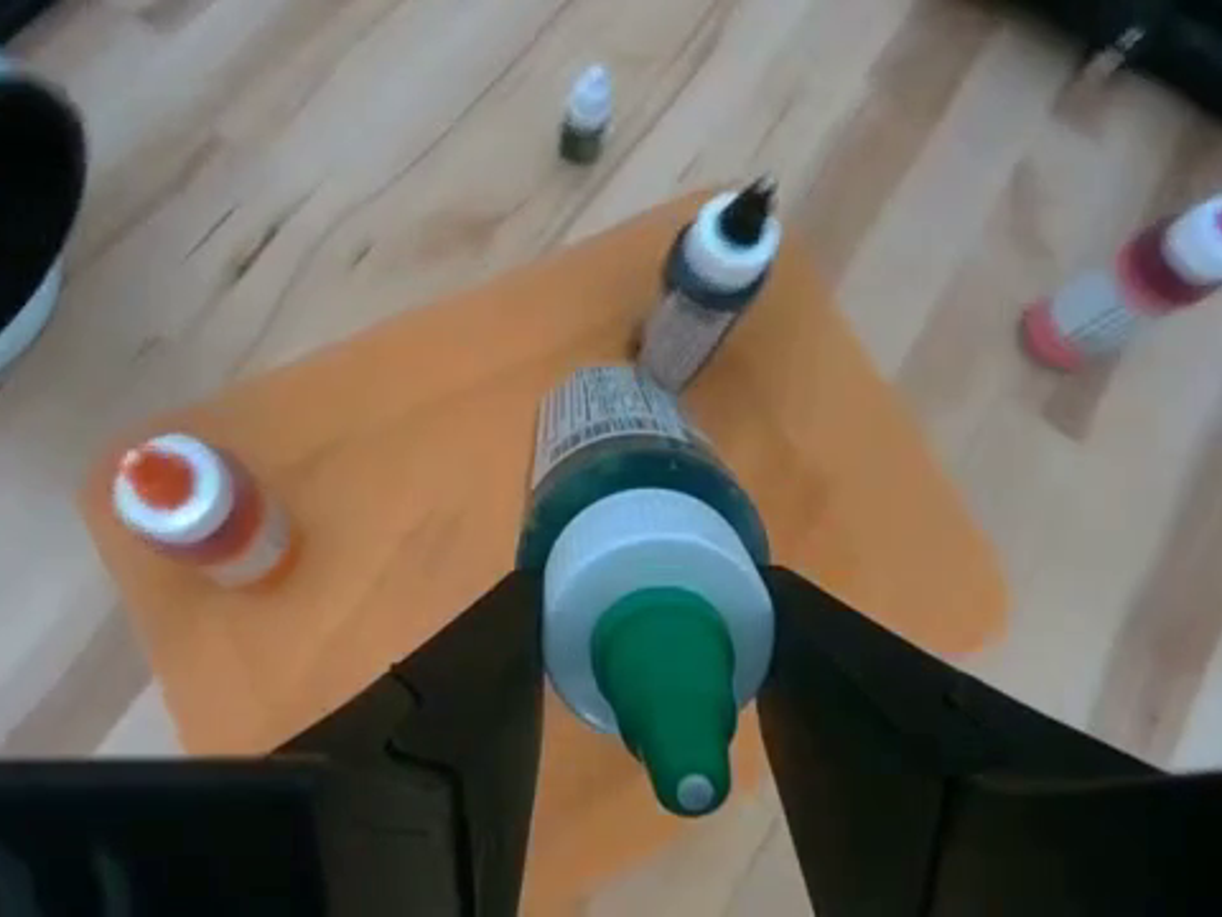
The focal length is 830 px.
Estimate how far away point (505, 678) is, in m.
0.076
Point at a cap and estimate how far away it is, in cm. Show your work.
Position in the image: (663, 648)
Opposite edges: (619, 725), (731, 675)
Size in the image = sqrt((731 - 619)^2 + (725 - 675)^2) = 123 px
Physical size ≈ 1.2 cm
Distance = focal length * physical size / size in the image = 830 * 1.2 / 123 = 8.1 cm
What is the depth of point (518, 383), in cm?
34.6
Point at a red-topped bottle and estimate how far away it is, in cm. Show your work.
Position in the image: (1172, 266)
Opposite edges: (1148, 231), (1191, 303)
Size in the image = sqrt((1191 - 1148)^2 + (303 - 231)^2) = 84 px
Physical size ≈ 3.3 cm
Distance = focal length * physical size / size in the image = 830 * 3.3 / 84 = 32.6 cm
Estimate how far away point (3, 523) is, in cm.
30.2
